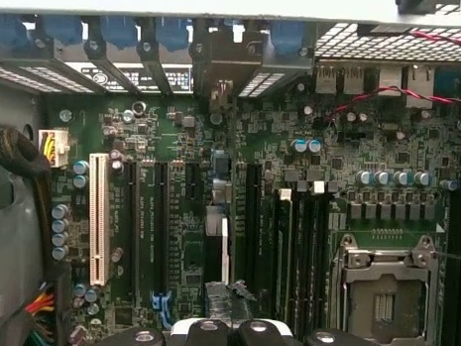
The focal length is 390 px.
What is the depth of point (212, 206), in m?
0.202
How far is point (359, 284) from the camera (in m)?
0.270
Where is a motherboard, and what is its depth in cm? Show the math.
Location: (283, 193)
Edge pixels: (53, 213), (449, 223)
Size in pixels = sqrt((449 - 53)^2 + (223 - 213)^2) = 396 px
Physical size: about 27.2 cm
Distance = focal length * physical size / size in pixels = 390 * 27.2 / 396 = 26.8 cm
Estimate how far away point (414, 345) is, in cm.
27.4
